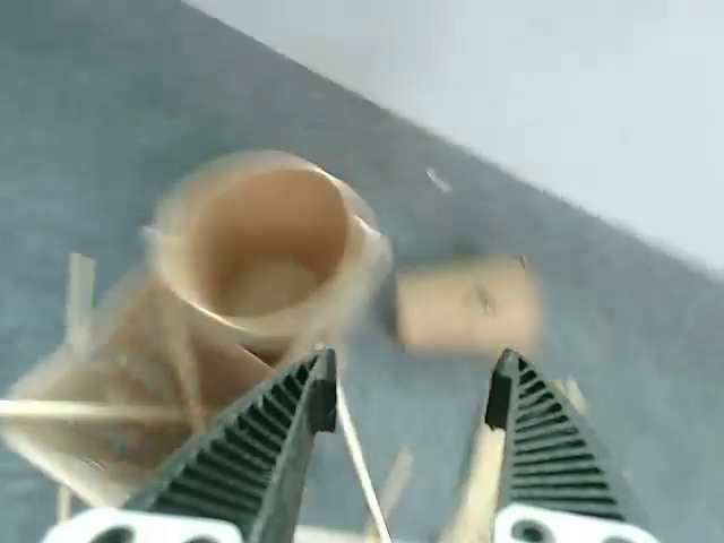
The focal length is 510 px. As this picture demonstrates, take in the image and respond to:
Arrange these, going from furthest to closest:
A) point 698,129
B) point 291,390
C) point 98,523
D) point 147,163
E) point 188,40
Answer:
point 188,40 > point 147,163 > point 698,129 > point 291,390 > point 98,523

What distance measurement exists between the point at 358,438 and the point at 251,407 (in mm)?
253

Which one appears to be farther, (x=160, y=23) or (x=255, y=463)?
(x=160, y=23)

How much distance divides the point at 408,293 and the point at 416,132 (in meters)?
0.190

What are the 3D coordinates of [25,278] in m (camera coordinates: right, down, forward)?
(-0.246, 0.004, 0.360)

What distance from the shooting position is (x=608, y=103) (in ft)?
1.204

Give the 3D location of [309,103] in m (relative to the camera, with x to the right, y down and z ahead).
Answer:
(-0.060, -0.156, 0.471)

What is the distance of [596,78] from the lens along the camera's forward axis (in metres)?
0.357

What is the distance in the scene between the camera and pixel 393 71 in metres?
0.440

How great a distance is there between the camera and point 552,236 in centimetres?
43.6

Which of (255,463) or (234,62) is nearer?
(255,463)

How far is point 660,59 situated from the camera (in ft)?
1.068

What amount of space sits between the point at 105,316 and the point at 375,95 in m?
0.293

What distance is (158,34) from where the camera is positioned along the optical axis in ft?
1.603

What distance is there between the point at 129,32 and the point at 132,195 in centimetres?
19.2

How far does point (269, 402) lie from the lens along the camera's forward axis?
0.342ft

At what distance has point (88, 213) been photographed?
0.390 m

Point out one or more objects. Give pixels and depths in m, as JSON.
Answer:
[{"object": "tan lone cup", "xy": [470, 303], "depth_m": 0.331}]
